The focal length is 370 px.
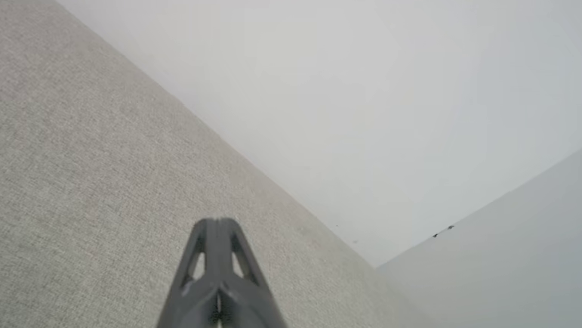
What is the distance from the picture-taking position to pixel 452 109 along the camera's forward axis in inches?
28.11

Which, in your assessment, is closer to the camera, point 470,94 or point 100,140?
point 100,140

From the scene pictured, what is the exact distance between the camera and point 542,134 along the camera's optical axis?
76.8cm

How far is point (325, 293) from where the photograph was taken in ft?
1.29

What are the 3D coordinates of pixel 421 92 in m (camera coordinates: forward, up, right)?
(0.689, 0.123, 0.220)

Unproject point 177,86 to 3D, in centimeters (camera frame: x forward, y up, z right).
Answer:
(61.6, 13.5, -19.5)

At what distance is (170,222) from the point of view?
0.879 ft

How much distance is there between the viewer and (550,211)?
2.820ft

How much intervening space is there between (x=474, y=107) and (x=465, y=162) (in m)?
0.12

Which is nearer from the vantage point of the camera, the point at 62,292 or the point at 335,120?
the point at 62,292

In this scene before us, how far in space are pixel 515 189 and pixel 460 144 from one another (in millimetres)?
175

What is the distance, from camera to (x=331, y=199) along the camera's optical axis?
808mm

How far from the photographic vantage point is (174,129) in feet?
1.21

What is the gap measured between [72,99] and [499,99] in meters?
0.69

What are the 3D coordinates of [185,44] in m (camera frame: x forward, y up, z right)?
(0.582, 0.196, -0.170)

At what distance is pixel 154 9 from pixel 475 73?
53.5 centimetres

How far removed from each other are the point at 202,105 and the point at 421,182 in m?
0.47

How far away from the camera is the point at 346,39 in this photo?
618 millimetres

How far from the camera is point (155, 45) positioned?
0.57 metres

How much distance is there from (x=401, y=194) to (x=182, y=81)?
503 millimetres

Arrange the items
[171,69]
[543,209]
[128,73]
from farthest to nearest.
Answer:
1. [543,209]
2. [171,69]
3. [128,73]

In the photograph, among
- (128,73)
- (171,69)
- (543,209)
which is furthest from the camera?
(543,209)

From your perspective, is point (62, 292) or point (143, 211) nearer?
point (62, 292)
